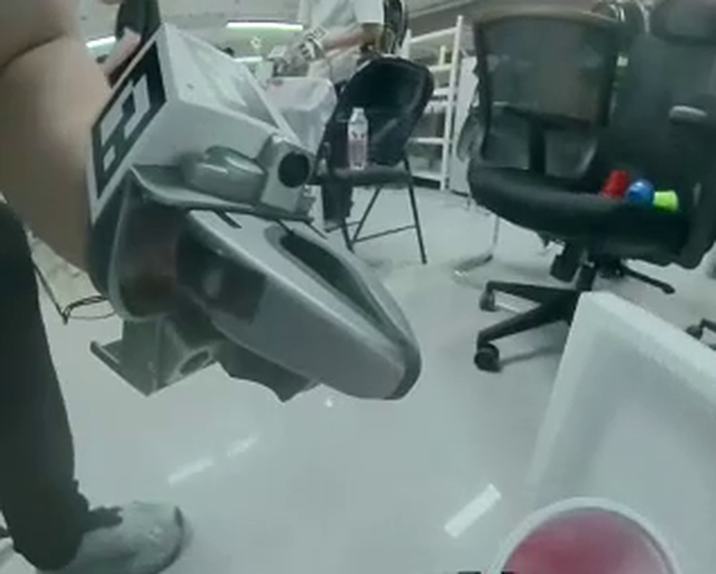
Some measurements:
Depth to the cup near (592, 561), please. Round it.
8 cm
